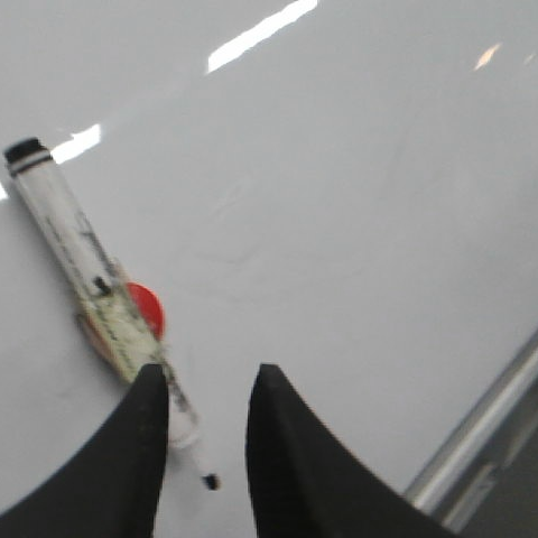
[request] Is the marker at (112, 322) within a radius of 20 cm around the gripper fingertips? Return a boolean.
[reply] True
